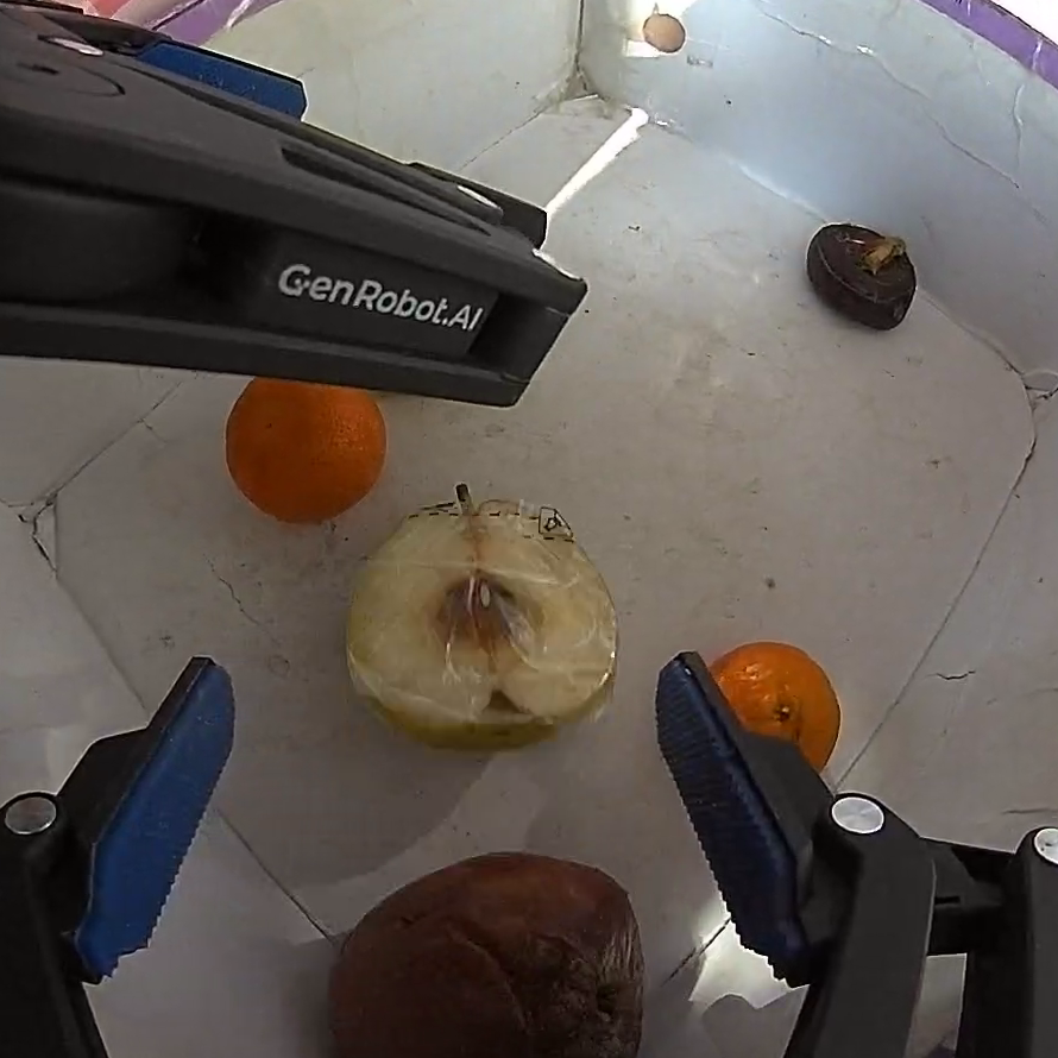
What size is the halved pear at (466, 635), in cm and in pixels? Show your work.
Actual size: about 6.2 cm
Endpoints: (364, 697), (589, 561)
Size in the image = sqrt((589 - 364)^2 + (697 - 561)^2) = 263 px
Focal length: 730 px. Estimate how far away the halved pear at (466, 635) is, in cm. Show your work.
Distance from the camera = focal length * actual size / size in the image = 730 * 6.2 / 263 = 17.2 cm
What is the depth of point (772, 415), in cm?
21.8
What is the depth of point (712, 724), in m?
0.10
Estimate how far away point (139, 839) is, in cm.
7.7
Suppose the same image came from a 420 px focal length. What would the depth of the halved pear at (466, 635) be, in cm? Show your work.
Distance from the camera = focal length * actual size / size in the image = 420 * 6.2 / 263 = 9.9 cm
